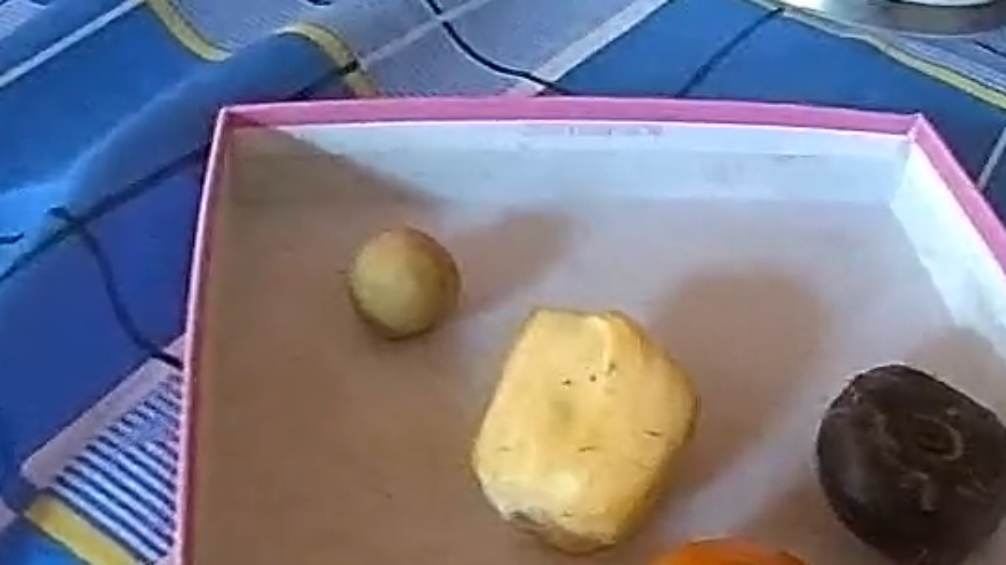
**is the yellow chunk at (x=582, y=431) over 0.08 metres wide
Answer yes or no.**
no

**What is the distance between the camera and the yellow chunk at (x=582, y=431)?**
It's 0.211 metres away.

